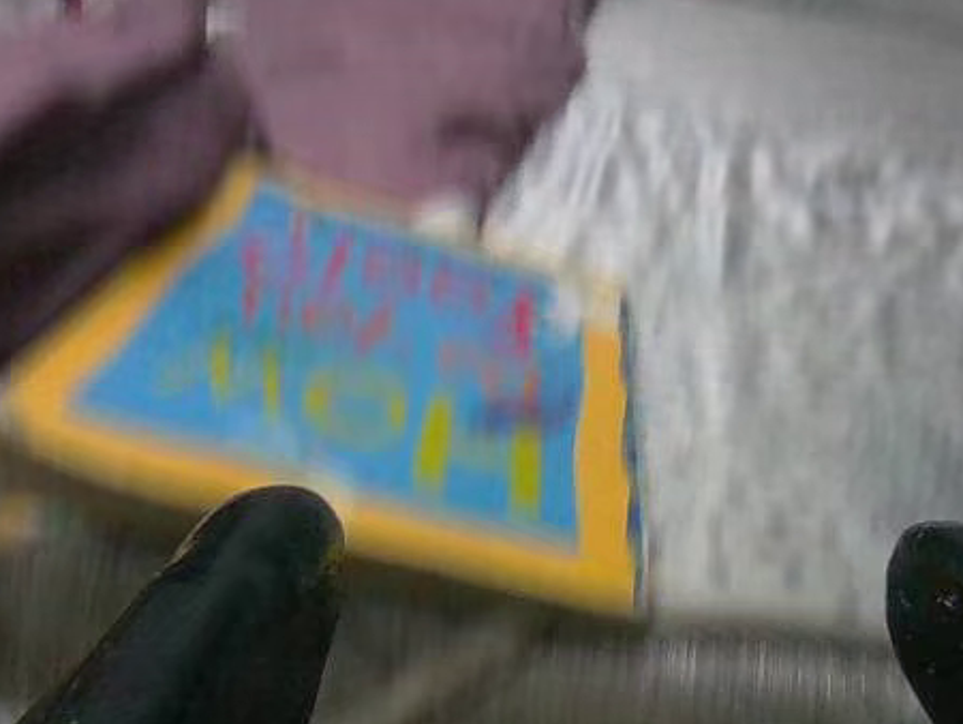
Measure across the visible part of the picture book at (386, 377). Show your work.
Real size ~ 16.6 cm
Opposite edges: (89, 302), (632, 440)
Apparent size = sqrt((632 - 89)**2 + (440 - 302)**2) = 560 px
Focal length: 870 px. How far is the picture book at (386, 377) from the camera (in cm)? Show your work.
Distance = focal length * real size / apparent size = 870 * 16.6 / 560 = 25.8 cm
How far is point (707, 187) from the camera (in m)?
0.534
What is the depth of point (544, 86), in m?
0.614
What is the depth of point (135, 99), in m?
0.269
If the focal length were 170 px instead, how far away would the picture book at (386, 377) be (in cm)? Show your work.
Distance = focal length * real size / apparent size = 170 * 16.6 / 560 = 5.0 cm
